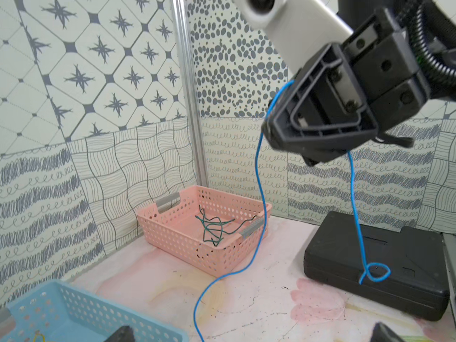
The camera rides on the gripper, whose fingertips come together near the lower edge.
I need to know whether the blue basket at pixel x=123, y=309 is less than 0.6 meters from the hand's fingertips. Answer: yes
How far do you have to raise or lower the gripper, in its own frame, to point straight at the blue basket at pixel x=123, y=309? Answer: down 0.191 meters
